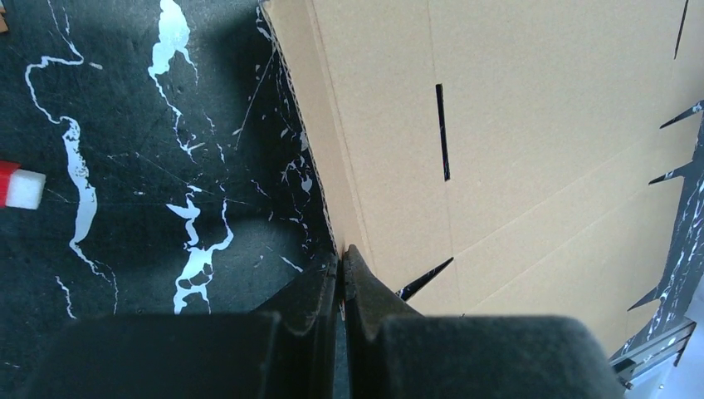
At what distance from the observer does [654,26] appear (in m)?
0.27

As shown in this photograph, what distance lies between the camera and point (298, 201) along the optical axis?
0.592ft

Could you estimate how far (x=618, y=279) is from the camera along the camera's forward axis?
0.39 metres

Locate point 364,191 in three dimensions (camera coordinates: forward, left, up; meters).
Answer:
(0.194, -0.010, 0.006)

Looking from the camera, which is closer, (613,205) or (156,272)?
(156,272)

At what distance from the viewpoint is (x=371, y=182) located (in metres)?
0.19

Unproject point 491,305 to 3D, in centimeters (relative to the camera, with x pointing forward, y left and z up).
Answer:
(28.8, -11.8, -8.3)

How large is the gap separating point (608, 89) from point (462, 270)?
178mm

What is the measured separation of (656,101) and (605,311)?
0.768 ft

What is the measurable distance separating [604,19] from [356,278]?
26.6 cm

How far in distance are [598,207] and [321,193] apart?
27.7 cm

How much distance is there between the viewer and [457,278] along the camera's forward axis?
0.838 feet

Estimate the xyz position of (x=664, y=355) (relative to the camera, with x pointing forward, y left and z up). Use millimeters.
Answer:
(594, -534, -255)

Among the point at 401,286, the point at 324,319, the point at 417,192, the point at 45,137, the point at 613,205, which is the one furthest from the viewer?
the point at 613,205

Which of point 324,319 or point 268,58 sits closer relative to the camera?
point 324,319

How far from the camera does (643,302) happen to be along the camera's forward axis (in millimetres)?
459

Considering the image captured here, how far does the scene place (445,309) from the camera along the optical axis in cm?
26.2

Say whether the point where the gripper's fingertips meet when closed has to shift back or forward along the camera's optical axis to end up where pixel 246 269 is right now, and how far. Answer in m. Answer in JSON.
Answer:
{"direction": "forward", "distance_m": 0.030}

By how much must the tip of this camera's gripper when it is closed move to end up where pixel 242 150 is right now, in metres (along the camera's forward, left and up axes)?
(0.010, 0.044, 0.041)

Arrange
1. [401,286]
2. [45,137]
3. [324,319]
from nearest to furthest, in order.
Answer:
[324,319]
[45,137]
[401,286]

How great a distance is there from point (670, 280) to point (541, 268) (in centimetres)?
33.3

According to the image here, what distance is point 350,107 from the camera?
17.4 cm

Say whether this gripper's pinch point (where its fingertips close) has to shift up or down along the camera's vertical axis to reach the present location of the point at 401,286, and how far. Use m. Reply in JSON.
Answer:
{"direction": "down", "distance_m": 0.036}

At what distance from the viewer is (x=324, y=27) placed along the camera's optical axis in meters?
0.15

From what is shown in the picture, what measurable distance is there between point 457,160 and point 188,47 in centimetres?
15.5

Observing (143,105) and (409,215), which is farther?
(409,215)

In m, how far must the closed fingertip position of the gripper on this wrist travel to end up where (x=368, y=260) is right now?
0.06
